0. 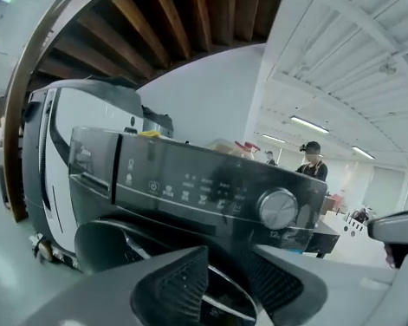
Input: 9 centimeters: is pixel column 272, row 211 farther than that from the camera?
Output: yes
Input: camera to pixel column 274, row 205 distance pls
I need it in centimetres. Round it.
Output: 16 centimeters from the camera.
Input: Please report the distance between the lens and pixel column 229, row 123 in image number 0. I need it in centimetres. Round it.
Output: I'd say 150 centimeters.
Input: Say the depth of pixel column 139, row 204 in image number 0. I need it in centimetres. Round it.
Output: Its depth is about 21 centimeters.
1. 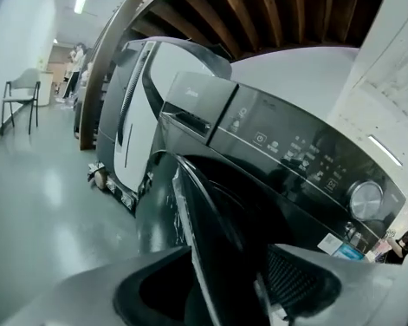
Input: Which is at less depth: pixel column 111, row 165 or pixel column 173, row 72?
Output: Pixel column 173, row 72 is nearer.
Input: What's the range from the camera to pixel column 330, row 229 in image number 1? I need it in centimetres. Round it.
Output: Roughly 13 centimeters.
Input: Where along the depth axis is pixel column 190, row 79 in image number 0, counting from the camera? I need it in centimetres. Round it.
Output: I'd say 148 centimeters.
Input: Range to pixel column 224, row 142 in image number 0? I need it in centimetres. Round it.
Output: The camera is 145 centimeters from pixel column 224, row 142 in image number 0.
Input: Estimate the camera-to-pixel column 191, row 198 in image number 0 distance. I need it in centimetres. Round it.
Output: About 19 centimeters.
